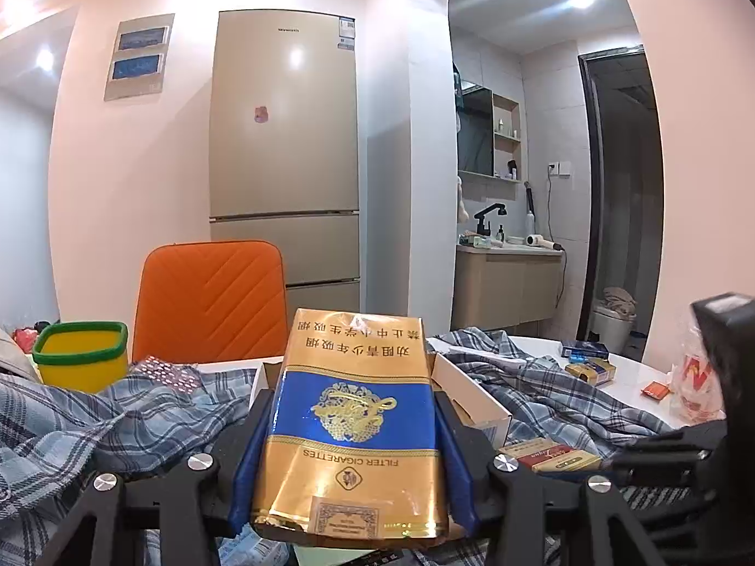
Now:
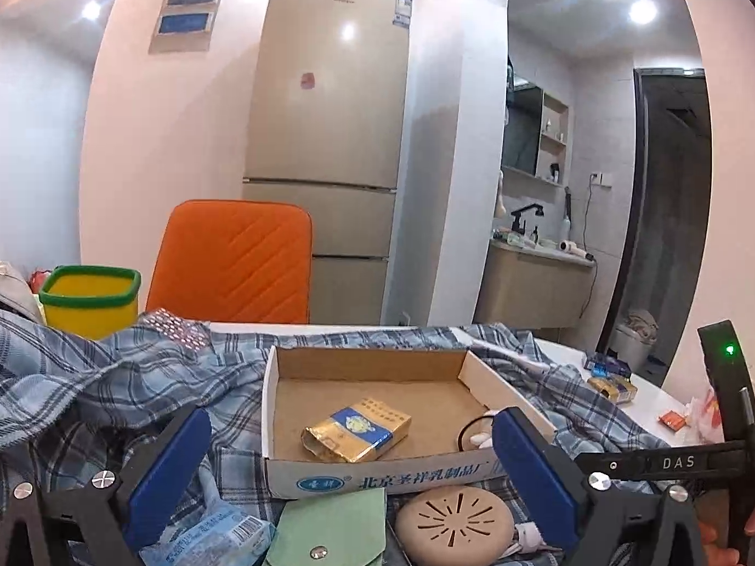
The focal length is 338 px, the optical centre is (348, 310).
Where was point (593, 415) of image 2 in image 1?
[573, 400]
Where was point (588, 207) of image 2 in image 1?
[549, 198]
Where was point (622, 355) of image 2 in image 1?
[603, 336]
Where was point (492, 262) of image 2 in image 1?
[462, 267]
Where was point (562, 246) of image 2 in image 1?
[529, 241]
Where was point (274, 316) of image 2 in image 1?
[257, 351]
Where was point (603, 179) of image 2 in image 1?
[561, 168]
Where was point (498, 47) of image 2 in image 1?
[443, 56]
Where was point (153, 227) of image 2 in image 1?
[127, 274]
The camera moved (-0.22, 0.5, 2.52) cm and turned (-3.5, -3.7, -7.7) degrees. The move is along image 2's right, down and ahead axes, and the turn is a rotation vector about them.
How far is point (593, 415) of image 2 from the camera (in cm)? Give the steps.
Same point in image 1: (573, 400)
Lens distortion: too large to triangulate
Estimated depth ≈ 30.6 cm
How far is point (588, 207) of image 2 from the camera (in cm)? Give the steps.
Same point in image 1: (549, 198)
Lens distortion: too large to triangulate
Estimated depth ≈ 168.9 cm
